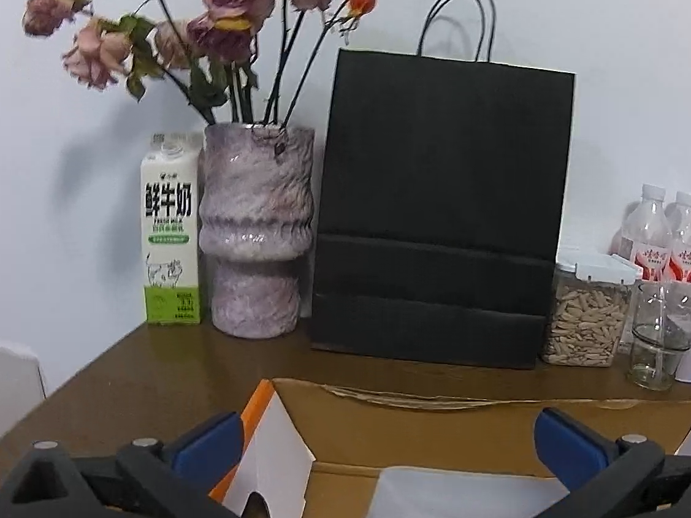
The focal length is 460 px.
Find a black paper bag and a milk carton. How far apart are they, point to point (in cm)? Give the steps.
Black paper bag: pixel (446, 166), depth ≈ 45.7 cm
Milk carton: pixel (170, 168), depth ≈ 47.9 cm
Offset in the image plane ≈ 31.6 cm
Depth offset = 47.9 - 45.7 = 2.2 cm
Straight-line distance = √(offset in the image plane² + depth offset²) = √(31.6² + 2.2²) = 31.7 cm
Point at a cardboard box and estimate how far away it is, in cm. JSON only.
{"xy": [317, 445], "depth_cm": 30.5}
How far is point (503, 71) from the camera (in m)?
0.423
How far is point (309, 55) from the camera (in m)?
0.515
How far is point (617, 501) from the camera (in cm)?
7.0
